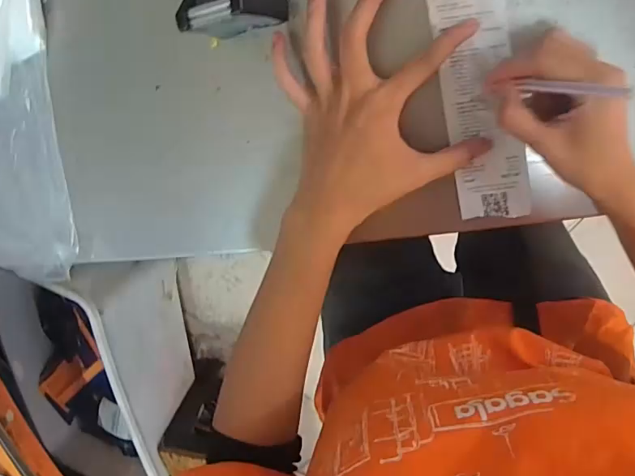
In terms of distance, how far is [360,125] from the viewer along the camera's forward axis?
0.330 m

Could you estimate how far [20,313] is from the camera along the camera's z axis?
1316mm

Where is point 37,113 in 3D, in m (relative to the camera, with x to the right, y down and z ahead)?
(-0.282, -0.107, 0.423)

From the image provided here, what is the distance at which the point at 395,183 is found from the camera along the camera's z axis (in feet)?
1.109

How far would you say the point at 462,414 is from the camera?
0.930 ft

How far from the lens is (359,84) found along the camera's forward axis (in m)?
0.326

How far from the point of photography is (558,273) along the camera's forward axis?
0.499 m

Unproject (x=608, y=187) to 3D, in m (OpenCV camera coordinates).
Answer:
(0.186, -0.031, 0.282)

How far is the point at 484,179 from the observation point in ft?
1.174

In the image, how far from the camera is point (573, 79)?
10.27 inches

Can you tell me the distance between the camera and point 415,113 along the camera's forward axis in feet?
1.169
